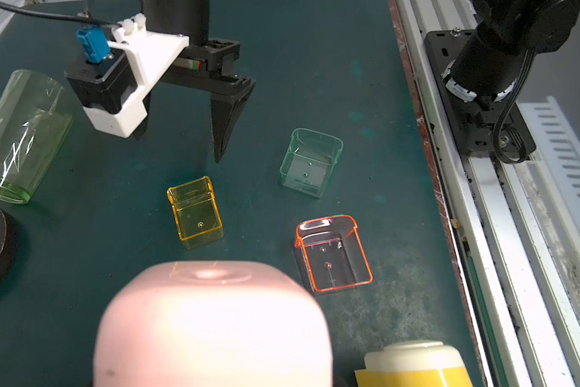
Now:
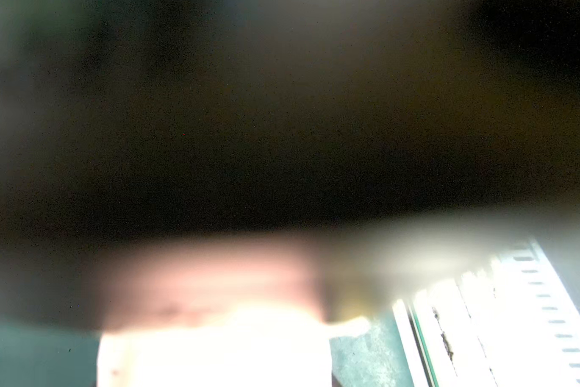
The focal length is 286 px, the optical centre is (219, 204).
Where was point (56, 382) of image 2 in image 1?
[95, 303]
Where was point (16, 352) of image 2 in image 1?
[57, 272]
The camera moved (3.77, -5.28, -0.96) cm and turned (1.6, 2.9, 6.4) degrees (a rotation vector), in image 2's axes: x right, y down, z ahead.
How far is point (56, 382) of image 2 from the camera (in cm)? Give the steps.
In image 1: (95, 303)
Lens distortion: small, but non-square pixels can throw off triangulation
Estimated depth ≈ 29.0 cm
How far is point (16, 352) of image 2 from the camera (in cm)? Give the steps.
In image 1: (57, 272)
Lens distortion: small, but non-square pixels can throw off triangulation
Estimated depth ≈ 30.9 cm
